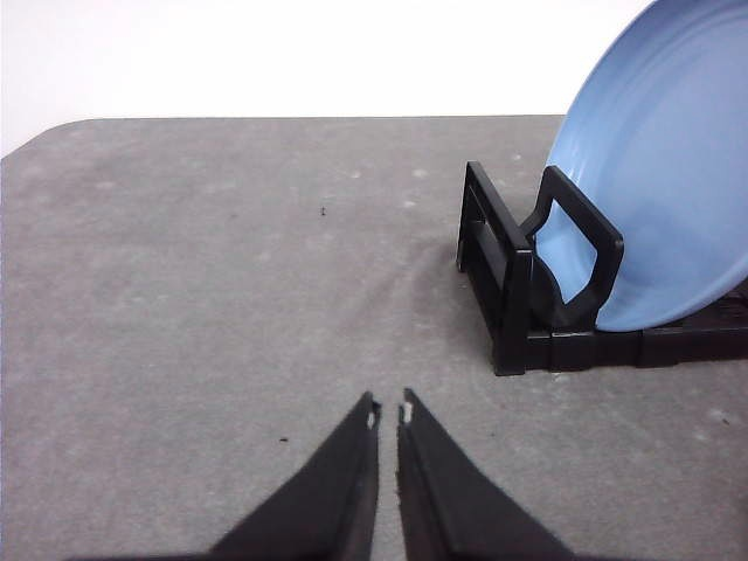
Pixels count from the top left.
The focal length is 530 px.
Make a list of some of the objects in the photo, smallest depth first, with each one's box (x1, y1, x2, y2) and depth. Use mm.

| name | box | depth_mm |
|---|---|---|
| black dish rack | [457, 161, 748, 375] | 277 |
| light blue plate | [536, 0, 748, 331] | 320 |

